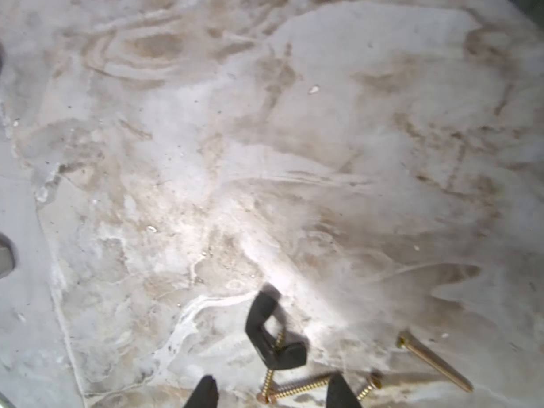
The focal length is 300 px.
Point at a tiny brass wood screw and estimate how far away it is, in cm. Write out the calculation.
Pixel: (404, 342)
Endpoints: (398, 338), (472, 388)
Size in pixels = √((472 − 398)² + (388 − 338)²) = 89 px
True size ≈ 4.0 cm
Distance = focal length × true size / size in pixels = 300 × 4.0 / 89 = 13.5 cm
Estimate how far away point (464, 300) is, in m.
0.129
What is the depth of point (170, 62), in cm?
13.3
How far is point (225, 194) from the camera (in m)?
0.141
